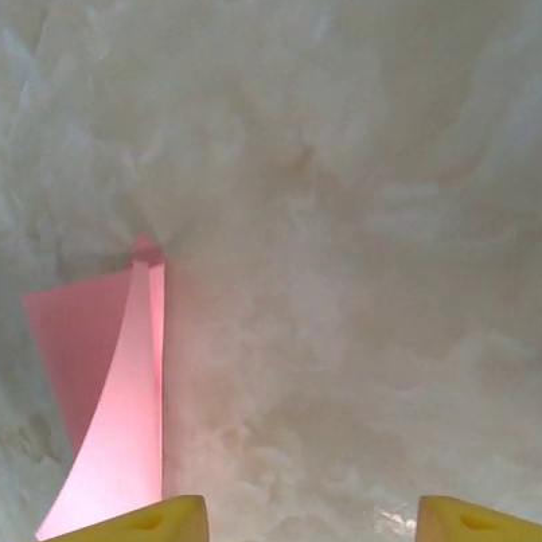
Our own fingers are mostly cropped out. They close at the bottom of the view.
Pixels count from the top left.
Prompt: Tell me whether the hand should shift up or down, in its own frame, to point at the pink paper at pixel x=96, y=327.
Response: Shift down.

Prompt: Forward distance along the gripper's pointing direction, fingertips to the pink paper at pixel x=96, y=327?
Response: It's 12.7 centimetres.

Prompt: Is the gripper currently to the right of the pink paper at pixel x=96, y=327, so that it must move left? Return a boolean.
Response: true

